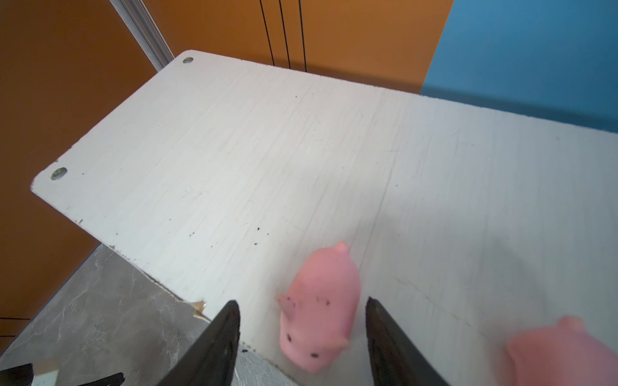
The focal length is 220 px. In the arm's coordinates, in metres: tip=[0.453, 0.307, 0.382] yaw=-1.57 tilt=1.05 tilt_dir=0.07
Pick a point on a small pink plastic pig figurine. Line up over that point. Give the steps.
Small pink plastic pig figurine: pixel (318, 304)
Where the gripper would land: (299, 310)
Gap right in the picture ≈ 0.008 m
Gap up in the picture ≈ 0.001 m
Picture right, in the arm's axes = (cos(yaw), sin(yaw)) = (cos(-1.57), sin(-1.57)) = (0.001, -1.000)
Picture up, in the arm's axes = (-sin(yaw), cos(yaw)) = (1.000, 0.001)
Move = gap right × picture right + gap up × picture up = 0.008 × (0.001, -1.000) + 0.001 × (1.000, 0.001) = (0.001, -0.008) m
Goal = tip + move = (0.453, 0.307) + (0.001, -0.008) = (0.454, 0.299) m
Length of the move = √(0.001² + (-0.008)²) = 0.008 m
Lined up already (within 0.02 m)? 0.008 < 0.02, so yes
